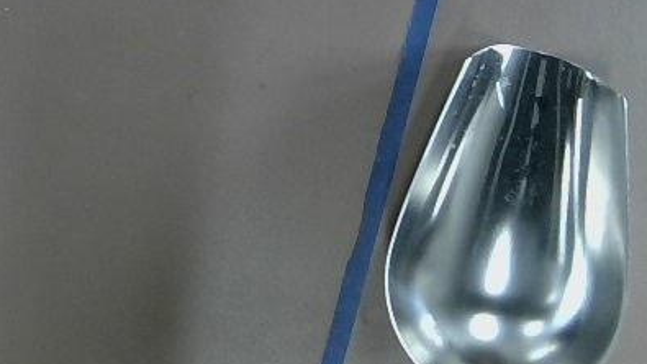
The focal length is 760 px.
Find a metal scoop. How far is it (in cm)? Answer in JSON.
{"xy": [508, 243], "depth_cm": 32.2}
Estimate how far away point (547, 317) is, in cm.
31.5
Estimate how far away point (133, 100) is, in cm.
34.4
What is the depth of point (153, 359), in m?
0.350
